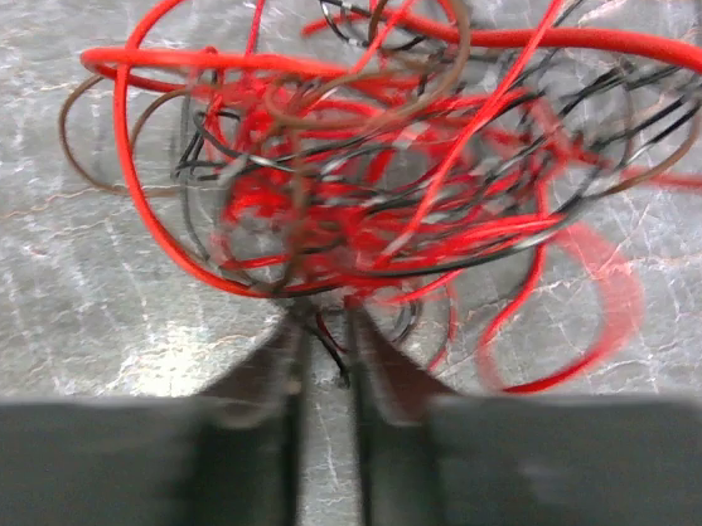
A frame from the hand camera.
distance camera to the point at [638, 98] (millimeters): 178
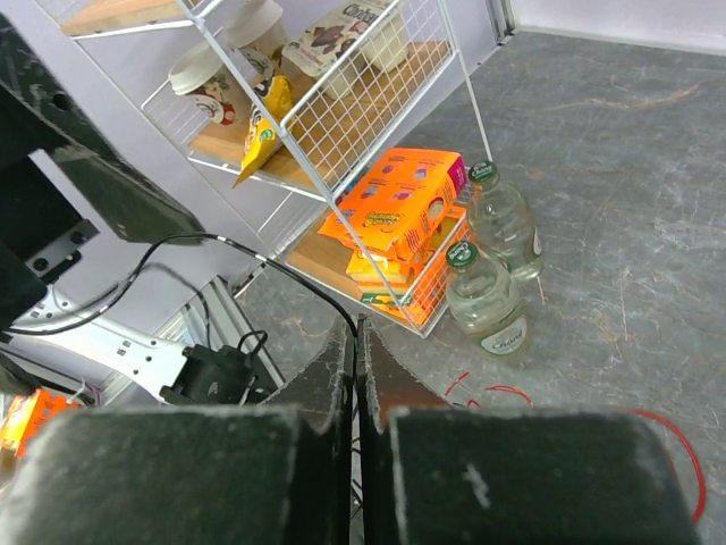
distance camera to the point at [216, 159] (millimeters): 519
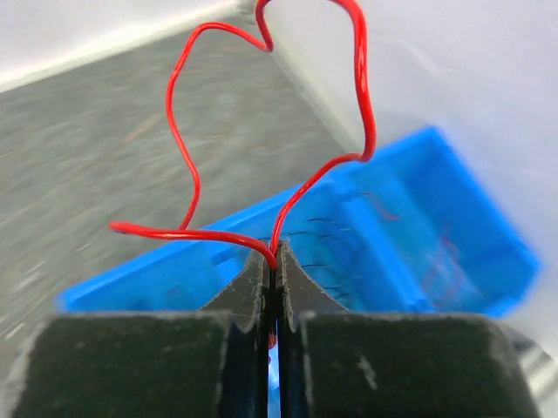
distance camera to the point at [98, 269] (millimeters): 431
